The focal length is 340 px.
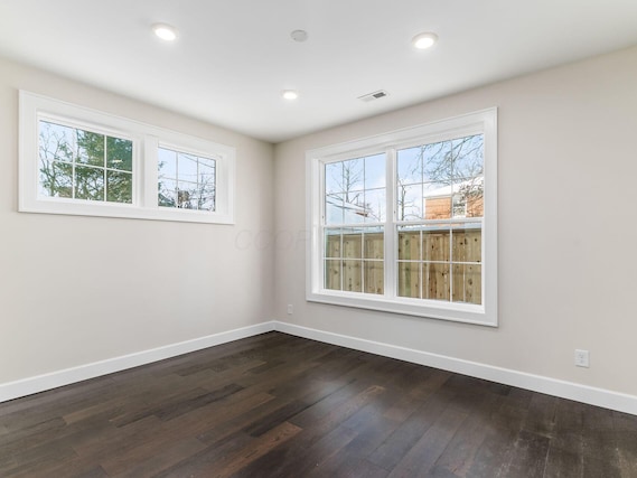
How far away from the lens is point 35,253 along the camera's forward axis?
2.71m

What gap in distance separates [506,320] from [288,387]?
1976 millimetres

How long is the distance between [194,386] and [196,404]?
0.35 m

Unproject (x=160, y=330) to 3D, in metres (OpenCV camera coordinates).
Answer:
(-1.68, 0.97, 3.55)

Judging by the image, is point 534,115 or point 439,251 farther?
point 439,251

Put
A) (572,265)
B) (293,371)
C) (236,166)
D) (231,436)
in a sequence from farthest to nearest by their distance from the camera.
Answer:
(236,166)
(293,371)
(572,265)
(231,436)

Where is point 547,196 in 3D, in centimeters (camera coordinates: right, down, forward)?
(187, -35, 288)

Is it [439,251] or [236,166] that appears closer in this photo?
[439,251]

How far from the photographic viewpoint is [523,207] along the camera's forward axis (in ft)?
9.81

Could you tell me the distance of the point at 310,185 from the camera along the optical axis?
4.44 meters

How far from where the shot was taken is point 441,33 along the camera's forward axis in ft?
7.75

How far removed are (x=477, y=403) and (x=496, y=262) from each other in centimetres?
119

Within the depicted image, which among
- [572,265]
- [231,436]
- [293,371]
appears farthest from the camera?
[293,371]

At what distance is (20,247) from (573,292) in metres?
4.39

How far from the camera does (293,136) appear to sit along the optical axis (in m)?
4.55

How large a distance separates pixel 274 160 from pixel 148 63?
7.70 feet

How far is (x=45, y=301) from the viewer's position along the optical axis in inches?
109

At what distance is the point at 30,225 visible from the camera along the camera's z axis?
8.82 feet

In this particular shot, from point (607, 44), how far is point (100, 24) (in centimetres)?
350

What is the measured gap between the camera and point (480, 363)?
125 inches

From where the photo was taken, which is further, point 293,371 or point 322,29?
point 293,371

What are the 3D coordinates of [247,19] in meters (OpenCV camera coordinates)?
(-0.46, -1.41, 2.19)

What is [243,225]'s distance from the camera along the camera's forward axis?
4.45 metres
